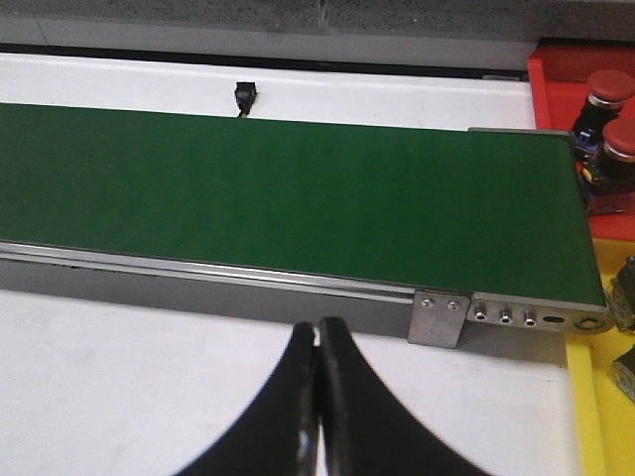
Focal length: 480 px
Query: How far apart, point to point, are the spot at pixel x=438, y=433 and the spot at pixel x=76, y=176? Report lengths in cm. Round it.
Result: That's roughly 32 cm.
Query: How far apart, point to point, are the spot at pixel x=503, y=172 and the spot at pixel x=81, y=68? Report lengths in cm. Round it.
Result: That's roughly 52 cm.
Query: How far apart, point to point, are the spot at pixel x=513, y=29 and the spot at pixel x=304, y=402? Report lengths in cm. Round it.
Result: That's roughly 50 cm.
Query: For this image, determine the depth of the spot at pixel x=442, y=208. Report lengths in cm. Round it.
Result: It's 34 cm away.
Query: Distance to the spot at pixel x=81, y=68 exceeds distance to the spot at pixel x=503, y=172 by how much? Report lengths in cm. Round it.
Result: Around 26 cm, I think.
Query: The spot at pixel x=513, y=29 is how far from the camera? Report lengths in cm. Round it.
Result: I'd estimate 48 cm.
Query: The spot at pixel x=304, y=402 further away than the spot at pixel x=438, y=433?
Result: no
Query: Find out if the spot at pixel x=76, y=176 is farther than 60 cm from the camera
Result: no
